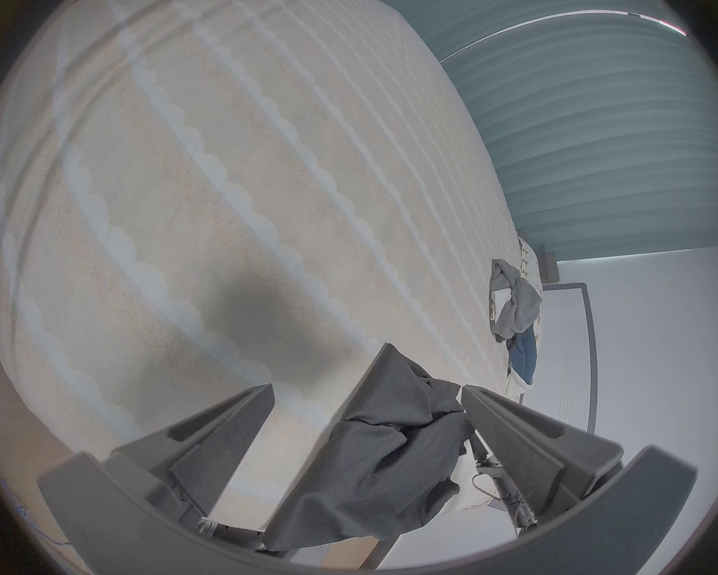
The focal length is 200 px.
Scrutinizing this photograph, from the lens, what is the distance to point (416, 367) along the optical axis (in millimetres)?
228

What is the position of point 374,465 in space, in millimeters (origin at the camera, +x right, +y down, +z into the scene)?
(13, 161, 149)

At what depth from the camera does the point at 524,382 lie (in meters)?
0.567

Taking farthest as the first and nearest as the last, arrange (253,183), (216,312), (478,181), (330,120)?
(478,181) > (330,120) > (253,183) > (216,312)

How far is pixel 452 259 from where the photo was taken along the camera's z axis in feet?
1.086

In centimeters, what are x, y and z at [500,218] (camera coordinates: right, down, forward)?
(59.4, -29.6, 73.5)

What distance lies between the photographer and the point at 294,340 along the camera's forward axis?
14.6cm

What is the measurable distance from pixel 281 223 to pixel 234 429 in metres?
0.133

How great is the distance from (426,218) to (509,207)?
1.495 metres

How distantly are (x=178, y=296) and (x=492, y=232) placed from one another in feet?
2.418

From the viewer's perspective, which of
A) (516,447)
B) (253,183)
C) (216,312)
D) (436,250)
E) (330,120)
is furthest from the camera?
(436,250)

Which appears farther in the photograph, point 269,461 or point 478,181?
point 478,181

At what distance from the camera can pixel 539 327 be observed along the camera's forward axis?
830 mm

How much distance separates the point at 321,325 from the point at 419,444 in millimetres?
183

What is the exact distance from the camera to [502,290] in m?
0.471

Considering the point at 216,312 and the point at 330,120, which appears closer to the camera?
the point at 216,312

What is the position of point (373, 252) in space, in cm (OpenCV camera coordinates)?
(1.4, -3.5, 20.7)

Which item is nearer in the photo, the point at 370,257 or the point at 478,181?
the point at 370,257

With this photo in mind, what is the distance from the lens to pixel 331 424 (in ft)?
0.512

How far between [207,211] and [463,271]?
392 millimetres

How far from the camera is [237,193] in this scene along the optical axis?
12.5 cm

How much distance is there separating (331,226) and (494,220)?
71.2 cm

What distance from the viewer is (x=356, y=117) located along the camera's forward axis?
208mm
